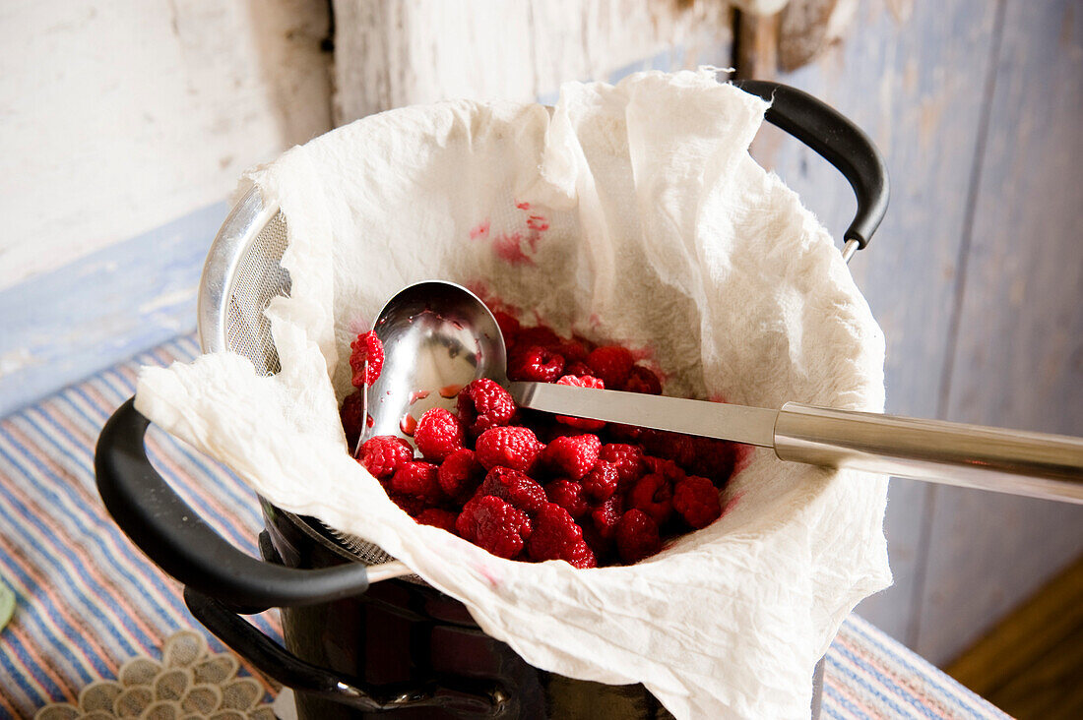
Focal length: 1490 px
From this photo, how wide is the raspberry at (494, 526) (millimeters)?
22
